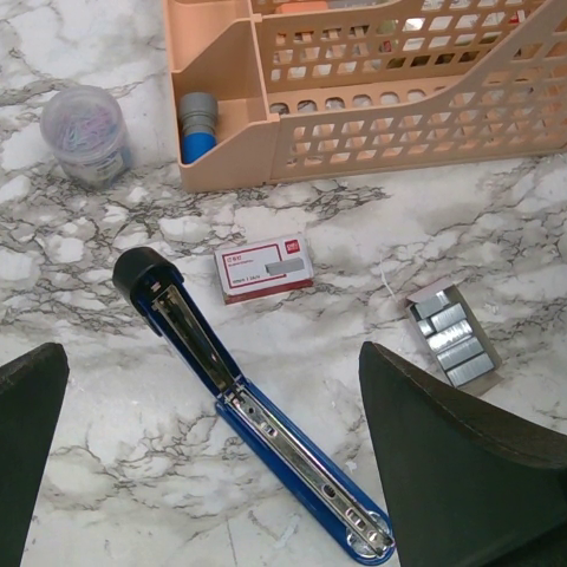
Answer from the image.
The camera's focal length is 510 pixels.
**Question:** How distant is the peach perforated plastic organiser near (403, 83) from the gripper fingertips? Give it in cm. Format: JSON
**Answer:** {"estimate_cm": 37.6}

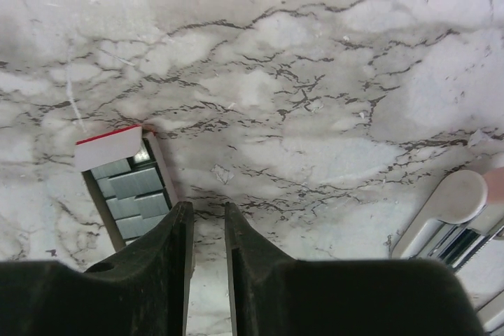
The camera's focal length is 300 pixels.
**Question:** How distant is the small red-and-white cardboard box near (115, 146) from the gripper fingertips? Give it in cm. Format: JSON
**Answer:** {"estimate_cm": 5.3}

